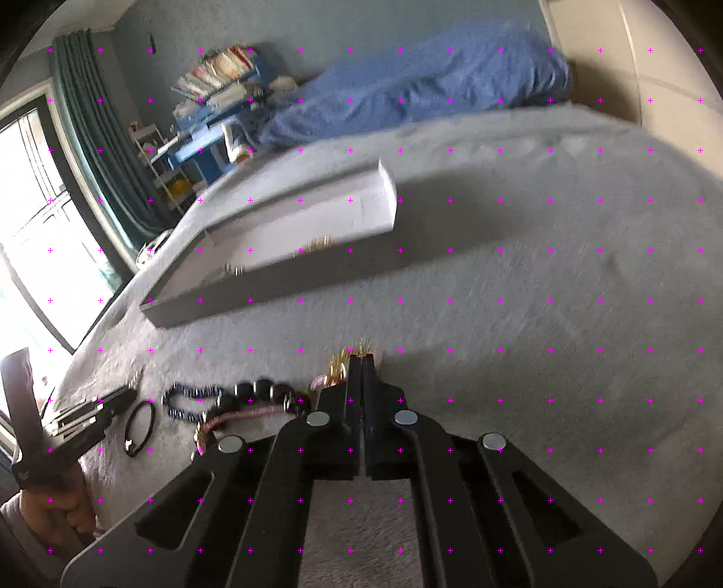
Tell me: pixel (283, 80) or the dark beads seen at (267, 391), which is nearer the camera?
Looks like the dark beads seen at (267, 391).
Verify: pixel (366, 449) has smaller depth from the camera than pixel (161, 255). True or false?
true
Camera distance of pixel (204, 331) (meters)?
The depth is 0.230 metres.
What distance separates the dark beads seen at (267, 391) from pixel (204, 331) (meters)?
~0.124 metres
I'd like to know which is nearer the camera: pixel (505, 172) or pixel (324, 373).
That would be pixel (324, 373).
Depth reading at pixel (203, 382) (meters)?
Close to 0.181 metres.
